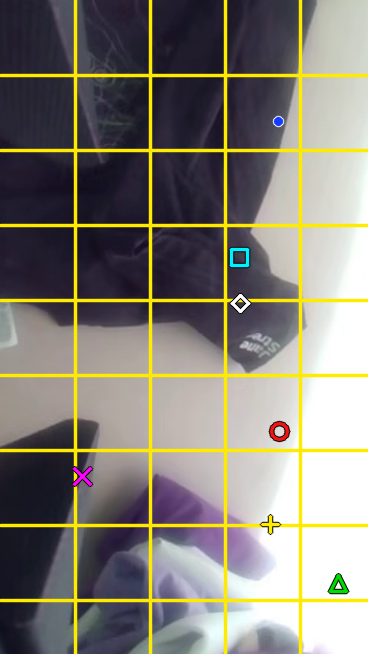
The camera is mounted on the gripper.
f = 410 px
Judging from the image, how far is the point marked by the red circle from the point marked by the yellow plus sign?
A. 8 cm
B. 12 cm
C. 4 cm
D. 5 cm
B
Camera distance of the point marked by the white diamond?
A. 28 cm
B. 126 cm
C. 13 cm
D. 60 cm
A
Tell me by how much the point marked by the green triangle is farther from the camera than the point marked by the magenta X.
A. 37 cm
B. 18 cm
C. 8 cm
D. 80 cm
A
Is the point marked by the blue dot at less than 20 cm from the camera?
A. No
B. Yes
A
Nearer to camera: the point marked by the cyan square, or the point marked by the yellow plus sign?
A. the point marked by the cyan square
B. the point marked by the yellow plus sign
A
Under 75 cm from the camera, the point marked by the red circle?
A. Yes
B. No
A
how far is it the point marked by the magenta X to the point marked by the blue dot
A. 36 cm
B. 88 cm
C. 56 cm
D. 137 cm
A
